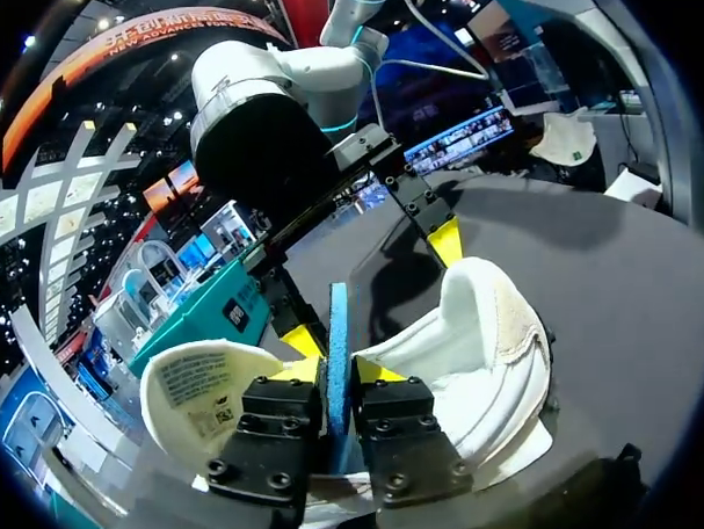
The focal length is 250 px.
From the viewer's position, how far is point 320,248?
78.8 centimetres

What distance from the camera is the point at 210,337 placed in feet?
1.073

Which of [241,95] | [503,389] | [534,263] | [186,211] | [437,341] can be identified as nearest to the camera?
[503,389]

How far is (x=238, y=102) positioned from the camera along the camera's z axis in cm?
8.5

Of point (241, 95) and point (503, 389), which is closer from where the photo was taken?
point (503, 389)

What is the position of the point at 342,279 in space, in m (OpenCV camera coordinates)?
(-0.018, 0.028, 0.472)

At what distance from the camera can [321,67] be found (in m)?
0.210

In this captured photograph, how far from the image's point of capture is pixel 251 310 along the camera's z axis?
0.469 meters

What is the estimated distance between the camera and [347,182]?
5.84 inches

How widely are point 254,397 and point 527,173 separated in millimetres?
2924

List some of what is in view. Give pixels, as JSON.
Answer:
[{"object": "insole", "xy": [338, 326]}]

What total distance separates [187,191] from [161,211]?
2.978ft

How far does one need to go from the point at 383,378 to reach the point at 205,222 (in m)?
6.851

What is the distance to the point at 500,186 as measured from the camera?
408 mm

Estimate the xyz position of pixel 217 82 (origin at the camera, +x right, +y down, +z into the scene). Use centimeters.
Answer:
(-11.9, -16.3, 14.9)

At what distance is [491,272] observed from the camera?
0.079 m

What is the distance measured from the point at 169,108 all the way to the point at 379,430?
660.4 cm

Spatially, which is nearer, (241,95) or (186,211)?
(241,95)
